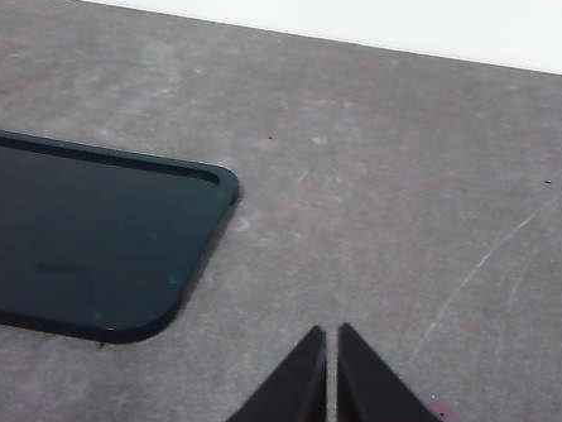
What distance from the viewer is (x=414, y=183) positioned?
1.363 ft

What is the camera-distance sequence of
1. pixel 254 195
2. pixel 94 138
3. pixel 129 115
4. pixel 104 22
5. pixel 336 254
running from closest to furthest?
1. pixel 336 254
2. pixel 254 195
3. pixel 94 138
4. pixel 129 115
5. pixel 104 22

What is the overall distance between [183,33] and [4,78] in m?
0.212

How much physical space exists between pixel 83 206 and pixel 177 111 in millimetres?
156

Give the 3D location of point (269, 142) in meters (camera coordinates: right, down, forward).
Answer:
(-0.009, -0.055, 0.453)

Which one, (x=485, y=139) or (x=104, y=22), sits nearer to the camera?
(x=485, y=139)

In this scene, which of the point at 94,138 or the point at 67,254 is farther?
the point at 94,138

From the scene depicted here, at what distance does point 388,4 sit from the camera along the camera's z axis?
649 millimetres

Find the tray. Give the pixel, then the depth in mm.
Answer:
(54, 235), 332 mm

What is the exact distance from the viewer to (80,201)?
362 millimetres

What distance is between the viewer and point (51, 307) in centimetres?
28.2

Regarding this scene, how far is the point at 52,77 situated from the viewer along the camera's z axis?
0.524m

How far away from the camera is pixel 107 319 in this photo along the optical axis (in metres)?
0.277

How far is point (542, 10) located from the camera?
61.9 cm

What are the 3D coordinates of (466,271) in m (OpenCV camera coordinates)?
(0.111, 0.036, 0.334)

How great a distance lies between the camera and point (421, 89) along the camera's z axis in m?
0.577

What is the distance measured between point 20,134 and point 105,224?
0.130 m

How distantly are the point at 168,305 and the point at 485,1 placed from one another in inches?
20.70
